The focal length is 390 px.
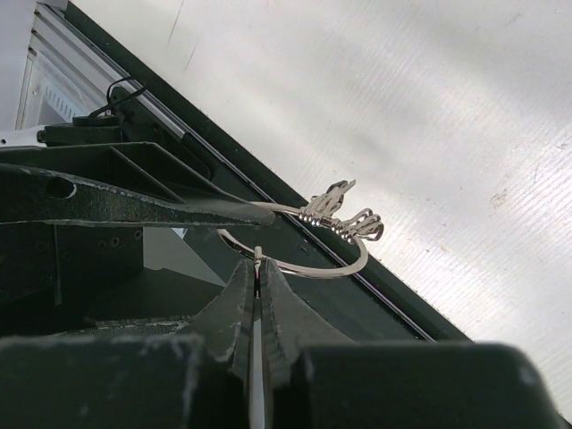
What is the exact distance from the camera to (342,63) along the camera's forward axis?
36.9 cm

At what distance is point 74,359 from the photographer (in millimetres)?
31

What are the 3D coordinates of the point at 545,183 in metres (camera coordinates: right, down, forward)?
(0.205, -0.024, 0.317)

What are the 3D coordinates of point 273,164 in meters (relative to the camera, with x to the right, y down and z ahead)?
(-0.015, -0.056, 0.428)

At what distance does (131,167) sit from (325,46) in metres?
0.273

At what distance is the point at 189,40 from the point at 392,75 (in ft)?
0.794

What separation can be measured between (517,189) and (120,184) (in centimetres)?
30.8

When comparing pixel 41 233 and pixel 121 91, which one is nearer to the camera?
pixel 41 233

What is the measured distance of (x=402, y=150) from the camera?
1.187ft

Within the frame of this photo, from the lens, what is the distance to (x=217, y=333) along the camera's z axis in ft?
0.247

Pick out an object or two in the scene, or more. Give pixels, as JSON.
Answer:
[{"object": "keyring", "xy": [325, 270]}]

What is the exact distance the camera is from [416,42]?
1.104 feet

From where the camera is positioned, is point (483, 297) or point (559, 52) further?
point (483, 297)

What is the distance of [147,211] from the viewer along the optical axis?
0.144m

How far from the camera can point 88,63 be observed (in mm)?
536

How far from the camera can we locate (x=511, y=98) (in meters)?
0.314

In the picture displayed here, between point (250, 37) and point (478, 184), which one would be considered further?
point (250, 37)

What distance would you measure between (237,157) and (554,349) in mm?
357
